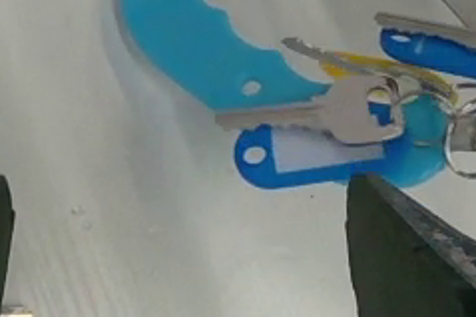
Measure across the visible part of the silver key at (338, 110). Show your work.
True size ≈ 4.8 cm
Edge pixels: (230, 110), (399, 110)
Size in pixels = 399 − 230 = 169 px
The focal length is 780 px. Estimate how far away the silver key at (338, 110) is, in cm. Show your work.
Distance = focal length × true size / size in pixels = 780 × 4.8 / 169 = 22.2 cm
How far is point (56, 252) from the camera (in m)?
0.230
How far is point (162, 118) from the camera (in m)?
0.258
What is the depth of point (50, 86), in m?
0.242
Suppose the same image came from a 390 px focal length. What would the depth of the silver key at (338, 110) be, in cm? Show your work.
Distance = focal length × true size / size in pixels = 390 × 4.8 / 169 = 11.1 cm
